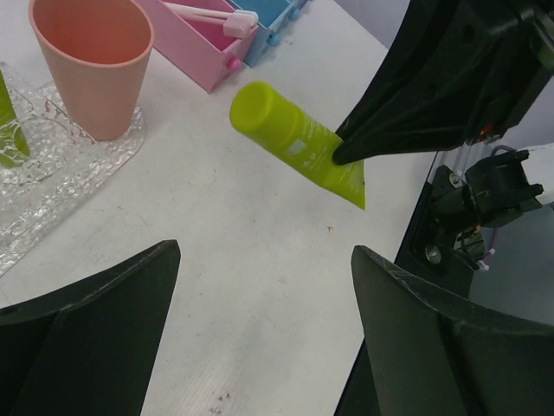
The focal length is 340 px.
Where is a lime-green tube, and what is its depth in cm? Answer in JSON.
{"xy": [262, 114], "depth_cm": 16.9}
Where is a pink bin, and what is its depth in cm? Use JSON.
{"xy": [196, 47], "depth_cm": 39.7}
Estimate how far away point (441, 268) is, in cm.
50.3
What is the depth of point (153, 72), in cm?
42.4
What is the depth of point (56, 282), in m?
0.305
